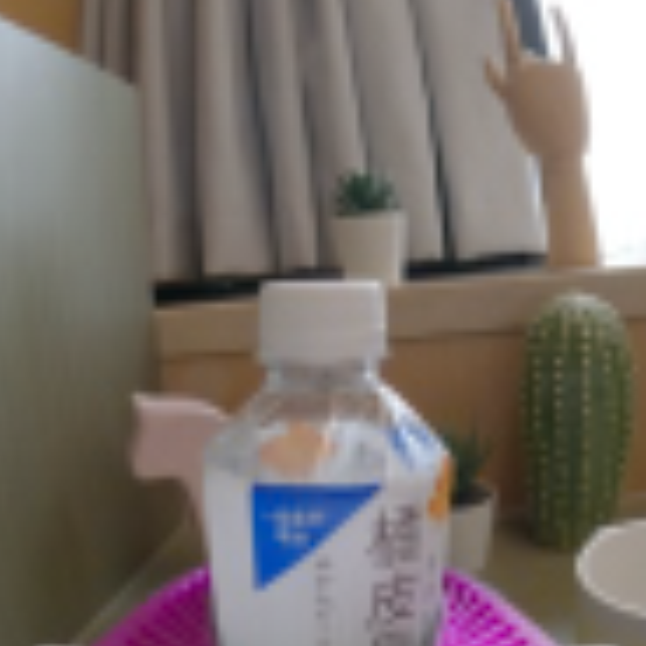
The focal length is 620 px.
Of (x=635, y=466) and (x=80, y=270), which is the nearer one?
(x=80, y=270)

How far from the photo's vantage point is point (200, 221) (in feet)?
2.498

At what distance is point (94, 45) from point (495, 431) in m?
0.832

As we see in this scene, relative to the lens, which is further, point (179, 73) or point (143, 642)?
point (179, 73)

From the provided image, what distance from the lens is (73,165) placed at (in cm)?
40.6

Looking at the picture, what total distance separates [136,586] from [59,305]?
22.1 cm

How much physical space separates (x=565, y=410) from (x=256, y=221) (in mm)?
476

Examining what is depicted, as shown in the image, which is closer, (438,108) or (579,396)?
(579,396)

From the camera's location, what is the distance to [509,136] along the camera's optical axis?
767 millimetres

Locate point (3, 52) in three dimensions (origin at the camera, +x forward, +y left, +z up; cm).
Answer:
(31.7, 19.8, 16.8)

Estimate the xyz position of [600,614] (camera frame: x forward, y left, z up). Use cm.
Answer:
(20.6, -11.0, -11.6)

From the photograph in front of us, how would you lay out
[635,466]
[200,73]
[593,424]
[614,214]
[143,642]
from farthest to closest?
1. [614,214]
2. [200,73]
3. [635,466]
4. [593,424]
5. [143,642]

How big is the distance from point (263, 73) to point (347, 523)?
763 mm

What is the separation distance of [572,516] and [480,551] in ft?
0.235

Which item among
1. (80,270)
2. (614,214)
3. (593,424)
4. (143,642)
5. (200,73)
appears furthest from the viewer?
(614,214)

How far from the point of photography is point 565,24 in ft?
1.791

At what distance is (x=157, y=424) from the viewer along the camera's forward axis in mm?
365

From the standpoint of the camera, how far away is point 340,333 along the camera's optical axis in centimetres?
11.6

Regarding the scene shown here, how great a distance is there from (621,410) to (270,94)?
1.917 ft

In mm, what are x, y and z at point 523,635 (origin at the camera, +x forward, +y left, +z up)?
(105, -40, -62)

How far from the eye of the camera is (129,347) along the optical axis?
481mm

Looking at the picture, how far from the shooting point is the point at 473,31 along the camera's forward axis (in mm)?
768

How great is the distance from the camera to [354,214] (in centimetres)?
50.5
